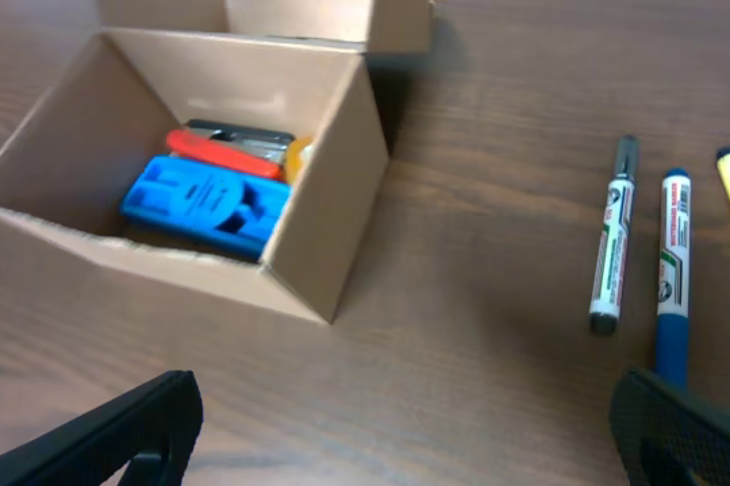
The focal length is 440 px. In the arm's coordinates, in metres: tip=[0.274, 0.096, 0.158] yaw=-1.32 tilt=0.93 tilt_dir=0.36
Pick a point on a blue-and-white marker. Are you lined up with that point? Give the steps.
Blue-and-white marker: at (676, 235)
Where the gripper would land if lowered straight down: (445, 448)
Error right in the image ≈ 0.144 m
Error up in the image ≈ 0.115 m
Image right, in the arm's axes = (cos(yaw), sin(yaw)) = (cos(-1.32), sin(-1.32)) = (0.248, -0.969)
Image up, in the arm's axes = (-sin(yaw), cos(yaw)) = (0.969, 0.248)
Move = error right × image right + error up × image up = 0.144 × (0.248, -0.969) + 0.115 × (0.969, 0.248) = (0.147, -0.111) m
New position = tip + move = (0.274, 0.096) + (0.147, -0.111) = (0.421, -0.015) m
Length of the move = √(0.147² + (-0.111)²) = 0.184 m
Lined up (within 0.02 m)? 0.184 ≥ 0.02, so no
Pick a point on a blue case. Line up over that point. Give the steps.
Blue case: at (216, 204)
Where the gripper would land if lowered straight down: (445, 448)
Error right in the image ≈ -0.149 m
Error up in the image ≈ 0.150 m
Image right, in the arm's axes = (cos(yaw), sin(yaw)) = (cos(-1.32), sin(-1.32)) = (0.248, -0.969)
Image up, in the arm's axes = (-sin(yaw), cos(yaw)) = (0.969, 0.248)
Move = error right × image right + error up × image up = -0.149 × (0.248, -0.969) + 0.150 × (0.969, 0.248) = (0.108, 0.182) m
New position = tip + move = (0.274, 0.096) + (0.108, 0.182) = (0.382, 0.278) m
Length of the move = √(0.108² + 0.182²) = 0.212 m
Lined up before the move (within 0.02 m)? 0.212 ≥ 0.02, so no
